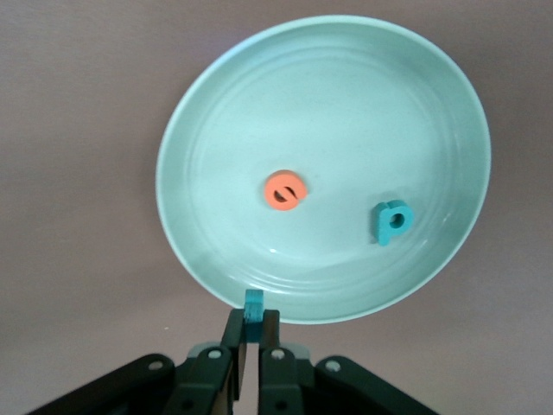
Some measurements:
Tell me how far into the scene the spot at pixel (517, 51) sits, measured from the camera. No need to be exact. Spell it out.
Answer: nineteen centimetres
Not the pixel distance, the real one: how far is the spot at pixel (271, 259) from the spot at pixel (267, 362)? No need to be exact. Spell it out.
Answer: thirteen centimetres
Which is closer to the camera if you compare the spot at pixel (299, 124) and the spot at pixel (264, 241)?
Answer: the spot at pixel (299, 124)
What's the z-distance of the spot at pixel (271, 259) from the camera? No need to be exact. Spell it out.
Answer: twenty-four centimetres
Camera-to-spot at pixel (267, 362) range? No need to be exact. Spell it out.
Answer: eleven centimetres
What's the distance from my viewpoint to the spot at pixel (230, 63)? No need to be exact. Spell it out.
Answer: seventeen centimetres
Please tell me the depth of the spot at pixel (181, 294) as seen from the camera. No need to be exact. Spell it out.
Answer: twenty-six centimetres
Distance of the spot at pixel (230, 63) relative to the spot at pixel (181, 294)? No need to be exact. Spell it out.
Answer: eighteen centimetres
